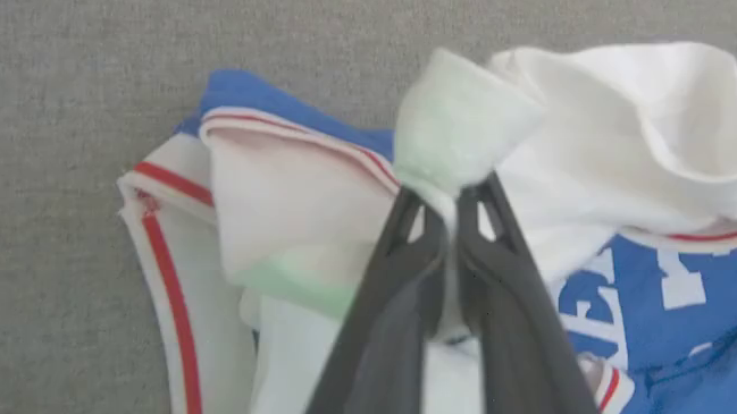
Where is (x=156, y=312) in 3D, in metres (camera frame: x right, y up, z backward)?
(-0.067, -0.033, -0.189)

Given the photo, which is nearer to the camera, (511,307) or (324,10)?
(511,307)

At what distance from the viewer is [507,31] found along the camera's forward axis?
241 mm

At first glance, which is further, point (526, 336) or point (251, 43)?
point (251, 43)

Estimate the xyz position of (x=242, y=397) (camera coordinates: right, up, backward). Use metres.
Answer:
(-0.040, -0.061, -0.193)

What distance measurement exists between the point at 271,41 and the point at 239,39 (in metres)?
0.012

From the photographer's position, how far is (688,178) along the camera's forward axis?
111 millimetres

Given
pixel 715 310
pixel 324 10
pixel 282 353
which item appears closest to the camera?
pixel 282 353

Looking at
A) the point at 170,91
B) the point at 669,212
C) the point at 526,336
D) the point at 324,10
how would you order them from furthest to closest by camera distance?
the point at 324,10
the point at 170,91
the point at 669,212
the point at 526,336

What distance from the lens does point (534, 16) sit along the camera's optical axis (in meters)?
0.247

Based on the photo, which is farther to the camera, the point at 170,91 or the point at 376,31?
the point at 376,31

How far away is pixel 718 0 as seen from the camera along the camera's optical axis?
290 millimetres

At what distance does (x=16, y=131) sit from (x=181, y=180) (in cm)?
5.3

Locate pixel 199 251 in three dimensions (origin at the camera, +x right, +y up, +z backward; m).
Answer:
(-0.056, -0.014, -0.193)

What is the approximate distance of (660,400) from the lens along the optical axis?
0.749ft

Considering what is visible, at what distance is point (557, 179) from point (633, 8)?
7.95 inches

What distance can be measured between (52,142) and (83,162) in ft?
0.037

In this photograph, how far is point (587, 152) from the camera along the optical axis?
118 millimetres

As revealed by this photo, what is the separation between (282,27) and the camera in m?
0.212

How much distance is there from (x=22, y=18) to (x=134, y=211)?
0.076 metres

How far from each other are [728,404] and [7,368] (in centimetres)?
27.4

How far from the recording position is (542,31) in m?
0.247

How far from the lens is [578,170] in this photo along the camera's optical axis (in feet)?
0.392
